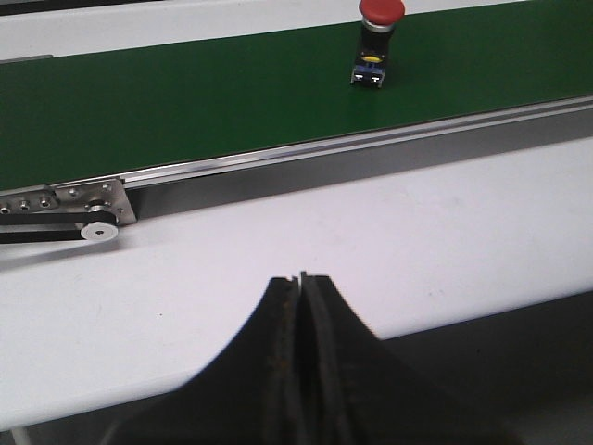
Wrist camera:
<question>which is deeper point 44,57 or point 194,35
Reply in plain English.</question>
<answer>Point 194,35 is farther.</answer>
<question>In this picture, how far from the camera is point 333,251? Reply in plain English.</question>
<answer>About 0.41 m from the camera.</answer>
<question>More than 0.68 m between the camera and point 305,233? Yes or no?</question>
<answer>No.</answer>
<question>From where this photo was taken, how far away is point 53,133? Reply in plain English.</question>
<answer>It's 0.38 m away.</answer>
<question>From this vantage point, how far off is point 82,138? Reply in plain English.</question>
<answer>Roughly 0.38 m from the viewpoint.</answer>
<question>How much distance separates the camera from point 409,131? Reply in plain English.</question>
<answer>0.41 m from the camera.</answer>
